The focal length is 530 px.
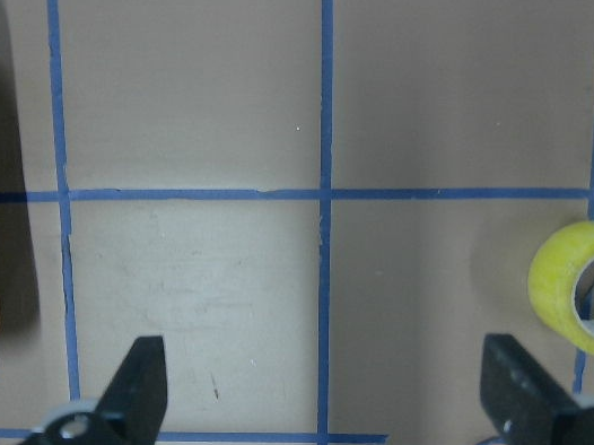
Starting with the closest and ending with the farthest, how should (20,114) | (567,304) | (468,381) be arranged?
(567,304) < (20,114) < (468,381)

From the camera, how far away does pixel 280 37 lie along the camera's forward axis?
45.4 cm

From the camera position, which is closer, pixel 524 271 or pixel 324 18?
pixel 324 18

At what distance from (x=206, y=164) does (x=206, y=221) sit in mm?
52

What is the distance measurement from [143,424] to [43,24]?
0.437 m

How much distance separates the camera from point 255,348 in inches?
19.47

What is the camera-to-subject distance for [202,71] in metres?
0.458

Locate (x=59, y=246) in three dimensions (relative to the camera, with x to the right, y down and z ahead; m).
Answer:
(-0.219, 0.022, 0.481)

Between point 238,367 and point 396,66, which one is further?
point 238,367

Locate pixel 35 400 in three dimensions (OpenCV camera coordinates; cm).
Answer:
(-25.2, 17.1, 50.3)

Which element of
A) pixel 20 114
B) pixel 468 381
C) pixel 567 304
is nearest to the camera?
pixel 567 304

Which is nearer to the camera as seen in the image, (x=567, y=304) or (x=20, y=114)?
(x=567, y=304)

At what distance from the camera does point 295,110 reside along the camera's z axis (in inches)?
18.21

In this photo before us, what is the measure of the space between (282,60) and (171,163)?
0.438 ft

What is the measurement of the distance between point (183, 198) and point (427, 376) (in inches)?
11.03

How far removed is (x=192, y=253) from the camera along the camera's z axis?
18.97 inches

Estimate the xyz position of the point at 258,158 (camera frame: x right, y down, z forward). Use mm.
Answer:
(-35, -57, 469)

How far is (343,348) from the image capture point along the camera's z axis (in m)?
0.494

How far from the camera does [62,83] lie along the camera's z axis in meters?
0.460

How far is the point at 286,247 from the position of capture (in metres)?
0.481

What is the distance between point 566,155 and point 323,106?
217 millimetres

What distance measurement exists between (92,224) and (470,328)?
0.360 meters

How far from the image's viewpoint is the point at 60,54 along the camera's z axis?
1.497 feet
